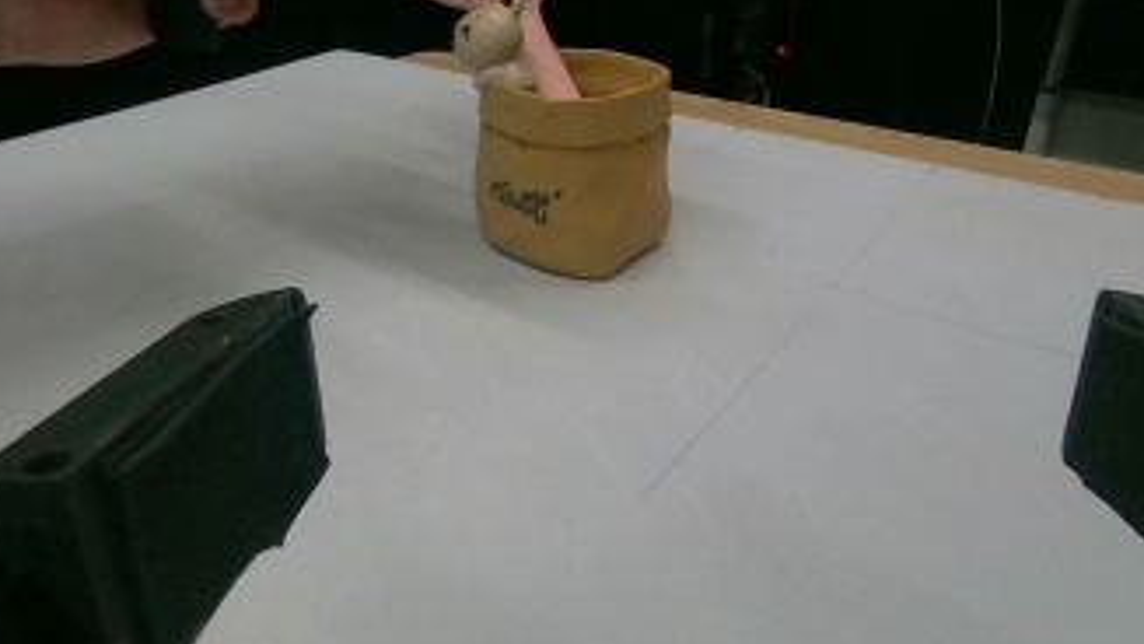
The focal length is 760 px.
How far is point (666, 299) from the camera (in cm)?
30.1
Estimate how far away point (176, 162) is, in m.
0.44
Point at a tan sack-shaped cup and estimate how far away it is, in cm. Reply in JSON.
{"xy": [572, 162], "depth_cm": 28.9}
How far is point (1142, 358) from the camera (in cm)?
7.9
